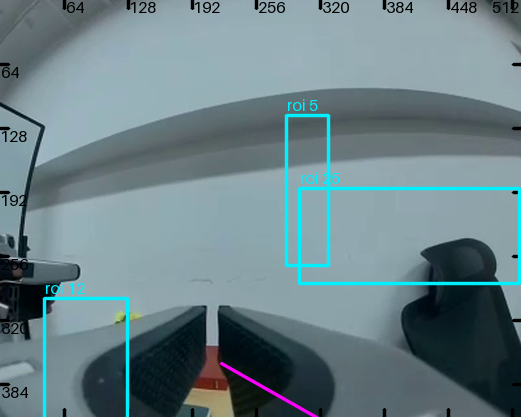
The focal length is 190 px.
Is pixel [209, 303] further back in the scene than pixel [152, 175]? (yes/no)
No
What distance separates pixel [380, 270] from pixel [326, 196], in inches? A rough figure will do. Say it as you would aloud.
Eleven inches
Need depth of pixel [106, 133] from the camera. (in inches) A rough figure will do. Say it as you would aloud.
Twenty-one inches
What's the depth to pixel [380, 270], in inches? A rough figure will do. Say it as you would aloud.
Twenty-two inches
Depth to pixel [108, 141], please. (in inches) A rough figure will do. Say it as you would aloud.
Twenty-one inches
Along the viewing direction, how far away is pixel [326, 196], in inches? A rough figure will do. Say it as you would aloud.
Twenty-five inches
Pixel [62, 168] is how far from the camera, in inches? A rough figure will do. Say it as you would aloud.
Twenty-four inches
